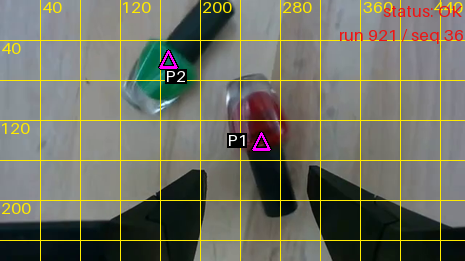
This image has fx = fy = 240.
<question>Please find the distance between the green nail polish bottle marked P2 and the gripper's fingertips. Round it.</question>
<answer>6 cm.</answer>
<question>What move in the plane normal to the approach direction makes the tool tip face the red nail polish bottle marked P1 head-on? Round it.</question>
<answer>Right by 0 cm, up by 2 cm.</answer>
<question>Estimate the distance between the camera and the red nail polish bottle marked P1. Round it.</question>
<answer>10 cm.</answer>
